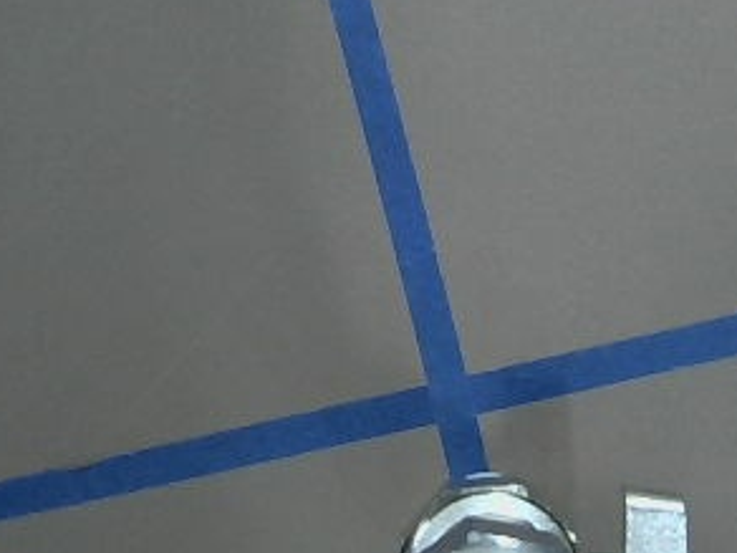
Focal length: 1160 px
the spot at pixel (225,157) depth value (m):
0.294
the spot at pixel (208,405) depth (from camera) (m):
0.298
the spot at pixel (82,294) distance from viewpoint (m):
0.300
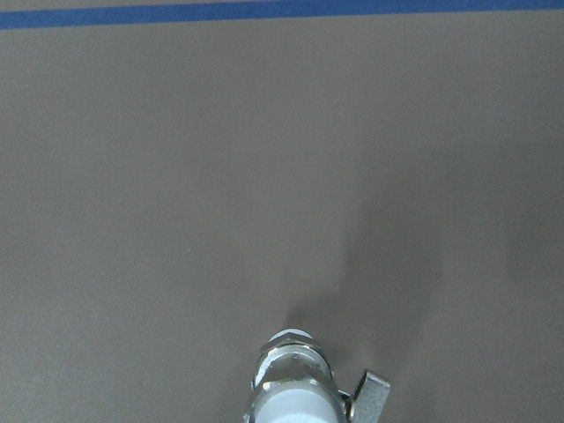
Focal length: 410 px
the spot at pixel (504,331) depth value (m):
0.243
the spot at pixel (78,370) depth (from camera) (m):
0.245
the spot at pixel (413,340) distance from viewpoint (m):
0.244
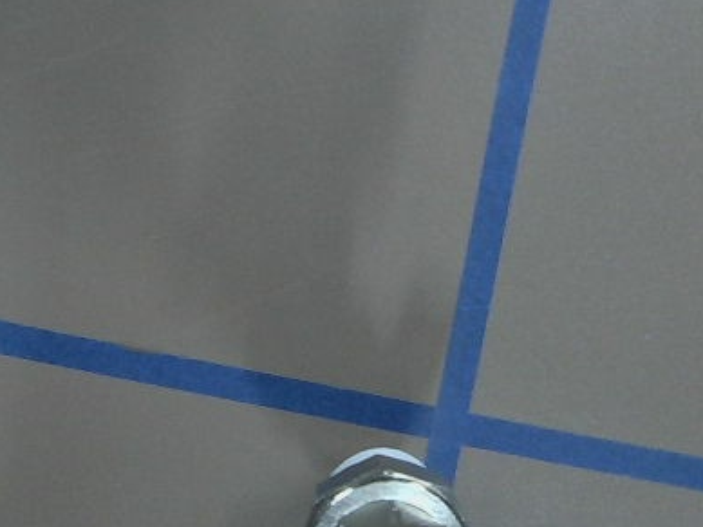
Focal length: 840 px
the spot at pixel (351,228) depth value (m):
0.248
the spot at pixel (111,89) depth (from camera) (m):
0.242
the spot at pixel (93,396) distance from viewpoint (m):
0.253
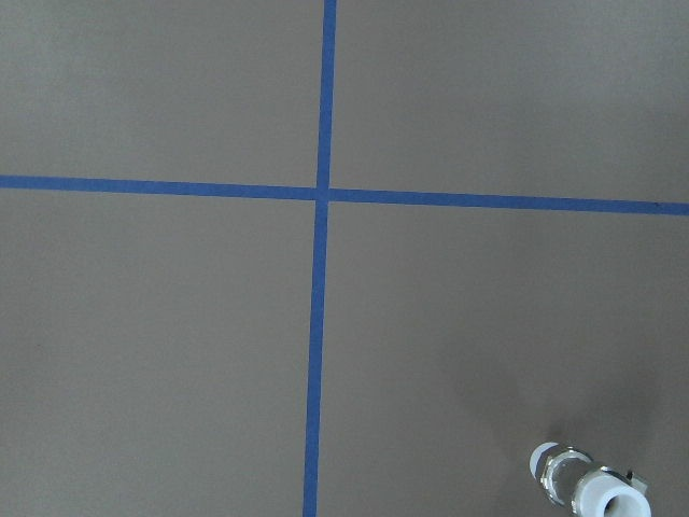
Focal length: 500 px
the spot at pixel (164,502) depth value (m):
0.374
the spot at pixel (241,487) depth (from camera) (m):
0.376
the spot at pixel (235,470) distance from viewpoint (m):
0.377
